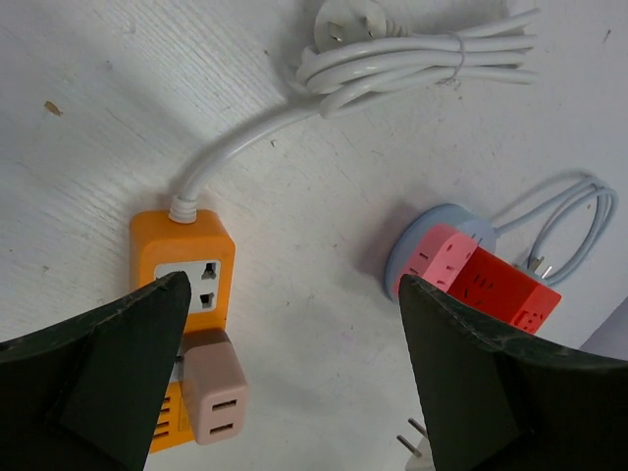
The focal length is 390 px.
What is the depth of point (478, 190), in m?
0.336
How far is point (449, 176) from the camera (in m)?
0.308
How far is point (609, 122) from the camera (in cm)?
38.7
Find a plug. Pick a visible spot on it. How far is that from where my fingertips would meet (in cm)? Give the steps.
Where the fingertips would meet: pixel (292, 282), depth: about 14.9 cm
Plug: pixel (345, 22), depth: about 18.5 cm
Ahead = object depth - fingertip depth = 18.5 - 14.9 = 3.6 cm
Right of the fingertips: about 2.4 cm
Down from the fingertips: about -12.2 cm
Total distance = sqrt(ahead^2 + right^2 + down^2) = sqrt(3.6^2 + 2.4^2 + (-12.2)^2) = 12.9 cm
